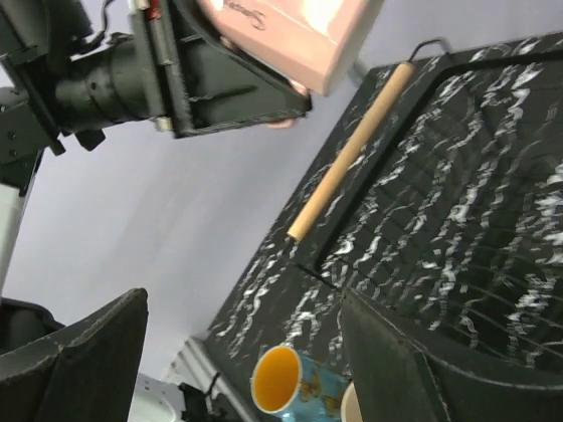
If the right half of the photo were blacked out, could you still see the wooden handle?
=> no
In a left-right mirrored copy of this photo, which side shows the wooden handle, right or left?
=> left
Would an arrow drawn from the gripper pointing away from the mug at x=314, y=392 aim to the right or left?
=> left
